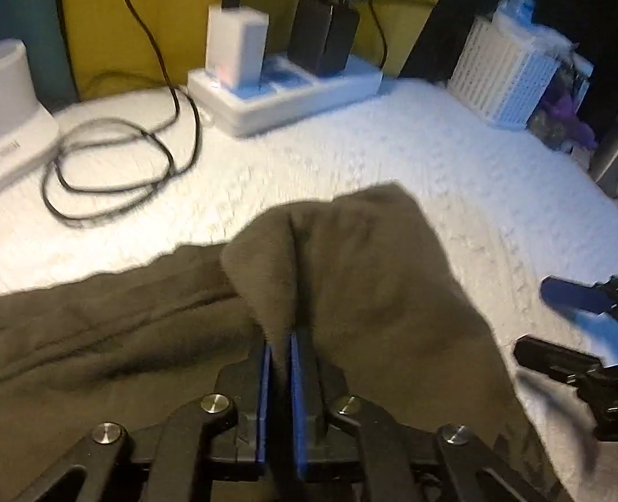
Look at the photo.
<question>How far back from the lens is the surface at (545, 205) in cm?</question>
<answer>29.7 cm</answer>
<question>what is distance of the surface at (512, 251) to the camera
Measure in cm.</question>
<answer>24.2 cm</answer>
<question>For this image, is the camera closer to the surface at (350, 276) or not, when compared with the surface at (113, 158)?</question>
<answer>yes</answer>
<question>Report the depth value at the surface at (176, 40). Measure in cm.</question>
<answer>22.8 cm</answer>
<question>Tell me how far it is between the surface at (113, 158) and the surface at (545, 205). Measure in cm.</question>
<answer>39.0 cm</answer>
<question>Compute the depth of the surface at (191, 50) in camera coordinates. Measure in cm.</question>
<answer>24.1 cm</answer>
